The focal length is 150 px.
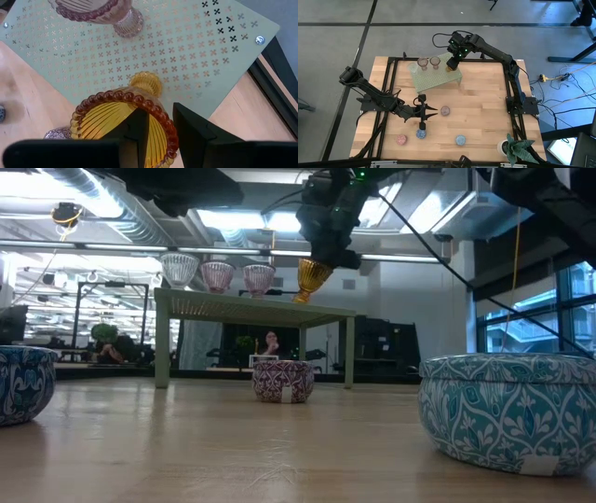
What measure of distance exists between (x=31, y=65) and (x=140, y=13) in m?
0.173

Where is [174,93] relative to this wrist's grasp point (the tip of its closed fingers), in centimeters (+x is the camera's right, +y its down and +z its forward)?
(1.9, -0.6, 6.4)

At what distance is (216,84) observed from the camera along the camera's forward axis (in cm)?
16.7

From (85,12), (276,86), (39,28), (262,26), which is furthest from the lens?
(276,86)

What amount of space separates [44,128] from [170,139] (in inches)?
15.43

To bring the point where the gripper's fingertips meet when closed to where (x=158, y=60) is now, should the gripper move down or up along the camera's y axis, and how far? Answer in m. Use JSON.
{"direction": "up", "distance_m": 0.045}

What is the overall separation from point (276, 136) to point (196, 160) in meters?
0.294

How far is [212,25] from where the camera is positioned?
169 millimetres

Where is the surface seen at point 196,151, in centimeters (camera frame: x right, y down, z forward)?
(2.1, 3.0, 6.6)

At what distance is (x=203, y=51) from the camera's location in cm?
17.1

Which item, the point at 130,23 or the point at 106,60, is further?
the point at 106,60

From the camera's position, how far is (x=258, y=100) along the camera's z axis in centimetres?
27.4

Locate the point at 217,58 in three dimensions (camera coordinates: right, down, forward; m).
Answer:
(0.078, -0.027, 0.167)

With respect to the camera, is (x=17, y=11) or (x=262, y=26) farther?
(x=17, y=11)

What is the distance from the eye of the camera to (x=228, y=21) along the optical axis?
0.166m

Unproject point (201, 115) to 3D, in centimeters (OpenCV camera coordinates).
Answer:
(5.9, 3.5, 16.9)

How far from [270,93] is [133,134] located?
30.2cm

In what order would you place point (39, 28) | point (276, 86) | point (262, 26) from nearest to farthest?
point (262, 26), point (39, 28), point (276, 86)

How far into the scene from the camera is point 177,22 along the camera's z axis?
177 millimetres

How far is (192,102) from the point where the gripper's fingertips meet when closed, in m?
0.073

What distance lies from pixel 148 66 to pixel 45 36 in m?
0.158

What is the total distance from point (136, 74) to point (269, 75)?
244 mm

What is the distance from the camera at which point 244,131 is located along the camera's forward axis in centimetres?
27.7

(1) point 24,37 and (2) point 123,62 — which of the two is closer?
(2) point 123,62

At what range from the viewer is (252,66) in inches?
10.61

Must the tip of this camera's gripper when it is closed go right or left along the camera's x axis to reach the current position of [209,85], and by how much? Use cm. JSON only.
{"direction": "right", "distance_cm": 5.7}

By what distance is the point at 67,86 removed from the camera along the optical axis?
0.669ft
